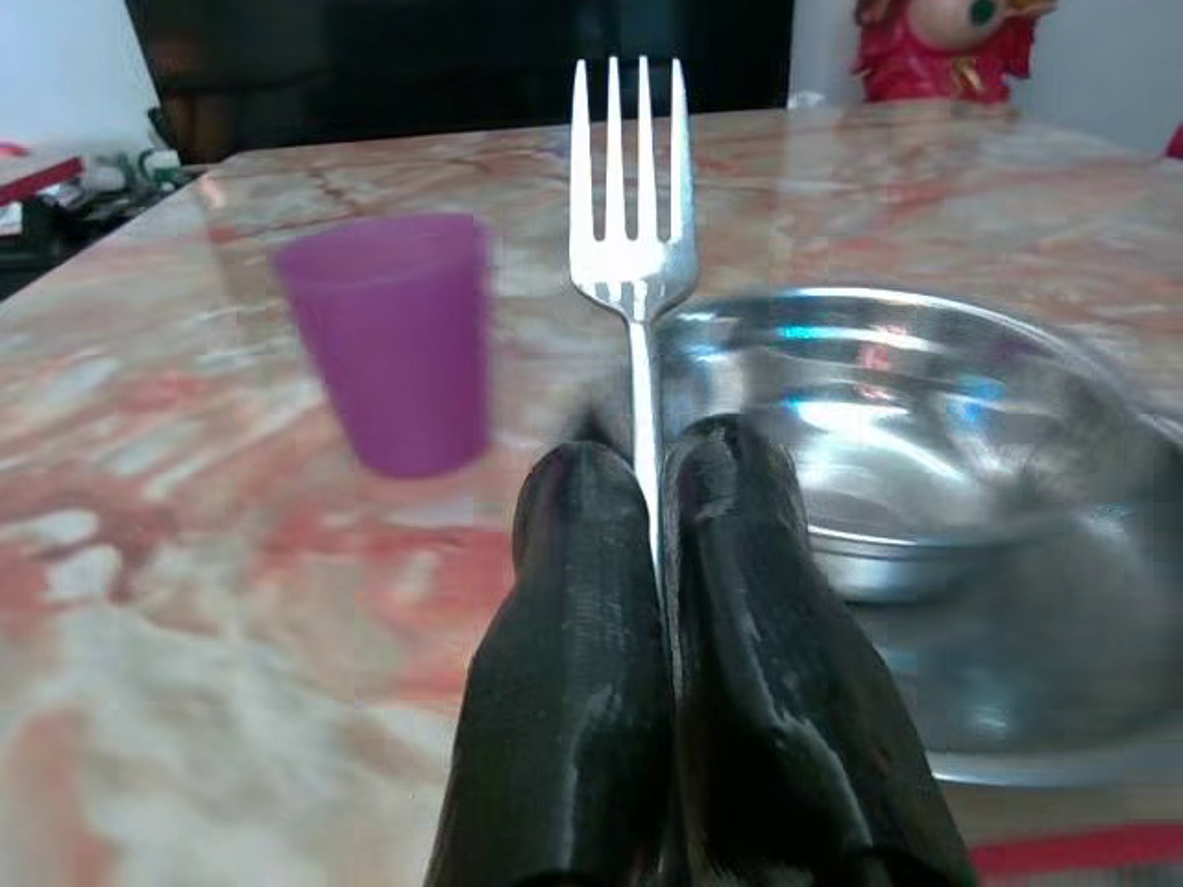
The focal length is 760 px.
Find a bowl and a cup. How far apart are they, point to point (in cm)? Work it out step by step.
Bowl: pixel (906, 446), depth ≈ 24.1 cm
Cup: pixel (390, 337), depth ≈ 22.9 cm
Gap in the image plane ≈ 16.5 cm
Depth gap = 24.1 - 22.9 = 1.2 cm
Total distance = √(gap in the image plane² + depth gap²) = √(16.5² + 1.2²) = 16.5 cm
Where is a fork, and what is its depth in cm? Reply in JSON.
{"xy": [634, 272], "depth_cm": 13.7}
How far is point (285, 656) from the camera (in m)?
0.213
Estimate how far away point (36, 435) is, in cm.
33.1
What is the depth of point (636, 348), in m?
0.127
